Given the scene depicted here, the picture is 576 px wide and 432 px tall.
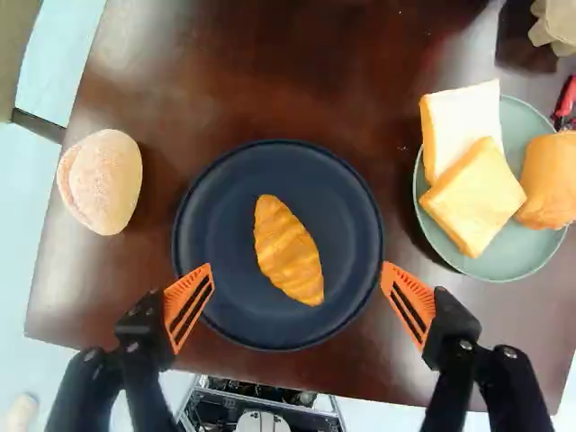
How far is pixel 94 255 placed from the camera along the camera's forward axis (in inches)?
10.06

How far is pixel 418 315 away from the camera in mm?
126

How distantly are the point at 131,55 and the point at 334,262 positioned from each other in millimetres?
364

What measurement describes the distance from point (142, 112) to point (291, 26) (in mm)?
219

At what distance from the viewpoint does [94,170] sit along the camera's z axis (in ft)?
0.669

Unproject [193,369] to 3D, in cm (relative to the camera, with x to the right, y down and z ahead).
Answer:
(-13.2, 18.4, 26.7)

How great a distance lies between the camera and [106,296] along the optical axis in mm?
257

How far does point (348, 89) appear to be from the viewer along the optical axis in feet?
0.935

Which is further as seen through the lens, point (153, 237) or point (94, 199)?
point (153, 237)

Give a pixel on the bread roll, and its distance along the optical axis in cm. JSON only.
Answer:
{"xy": [101, 181], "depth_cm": 20.7}

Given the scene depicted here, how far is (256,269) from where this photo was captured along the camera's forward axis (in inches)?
10.57

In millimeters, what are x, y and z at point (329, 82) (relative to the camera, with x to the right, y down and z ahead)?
(43, -188, 282)

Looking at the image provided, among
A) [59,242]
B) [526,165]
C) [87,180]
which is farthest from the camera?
[526,165]

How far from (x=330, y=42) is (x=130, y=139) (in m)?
0.278

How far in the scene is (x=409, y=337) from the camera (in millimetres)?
295

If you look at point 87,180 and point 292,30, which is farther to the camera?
point 292,30

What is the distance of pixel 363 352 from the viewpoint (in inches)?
11.36

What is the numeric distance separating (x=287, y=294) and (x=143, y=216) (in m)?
0.203
